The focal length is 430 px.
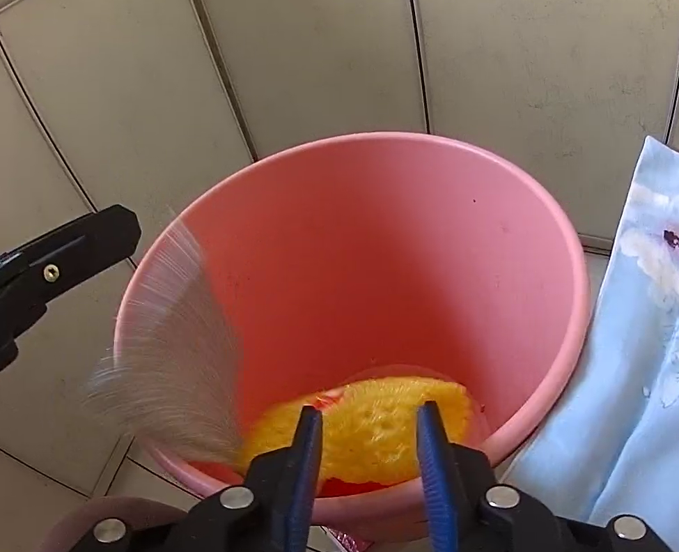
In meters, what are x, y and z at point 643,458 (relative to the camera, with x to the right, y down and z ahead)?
(0.103, 0.061, 0.110)

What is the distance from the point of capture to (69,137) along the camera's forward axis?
0.49m

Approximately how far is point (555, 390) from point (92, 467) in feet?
2.40

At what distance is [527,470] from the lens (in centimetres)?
11.4

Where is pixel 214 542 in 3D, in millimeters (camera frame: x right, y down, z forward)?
(-23, 46, 63)

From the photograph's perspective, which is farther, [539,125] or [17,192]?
[539,125]

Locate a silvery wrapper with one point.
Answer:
(177, 355)

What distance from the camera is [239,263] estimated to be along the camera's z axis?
0.28 metres

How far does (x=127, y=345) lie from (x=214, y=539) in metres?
0.14

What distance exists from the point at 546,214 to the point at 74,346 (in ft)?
2.07

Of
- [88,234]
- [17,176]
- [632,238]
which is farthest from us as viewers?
[17,176]

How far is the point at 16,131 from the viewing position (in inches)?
16.23

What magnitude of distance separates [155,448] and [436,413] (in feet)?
0.34

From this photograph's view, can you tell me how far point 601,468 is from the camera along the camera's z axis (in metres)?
0.11

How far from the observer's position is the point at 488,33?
52.2 centimetres

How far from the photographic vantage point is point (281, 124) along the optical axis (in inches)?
31.60

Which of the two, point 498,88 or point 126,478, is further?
point 126,478

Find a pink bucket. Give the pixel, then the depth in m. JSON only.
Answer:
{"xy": [366, 236], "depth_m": 0.306}

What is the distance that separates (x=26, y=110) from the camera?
417 millimetres
